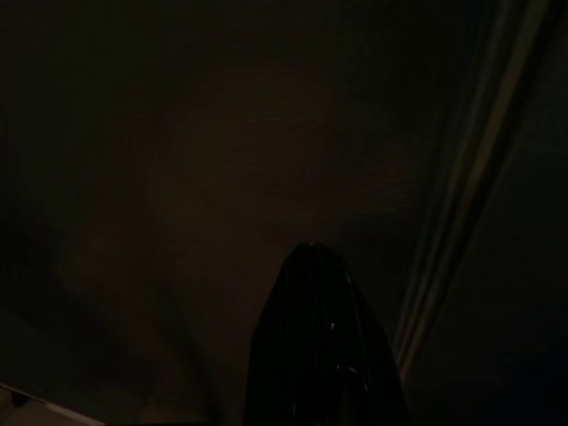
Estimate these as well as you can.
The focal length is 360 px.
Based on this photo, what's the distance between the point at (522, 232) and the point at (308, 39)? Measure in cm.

About 6.9 cm apart.

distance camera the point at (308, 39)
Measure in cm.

7.7 cm from the camera.

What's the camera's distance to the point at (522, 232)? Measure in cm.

Looks like 8.9 cm.

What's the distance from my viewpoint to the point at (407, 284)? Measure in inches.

About 4.4 in.

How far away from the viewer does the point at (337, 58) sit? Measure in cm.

The camera is 7.7 cm from the point at (337, 58).

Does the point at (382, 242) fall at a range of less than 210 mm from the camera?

yes

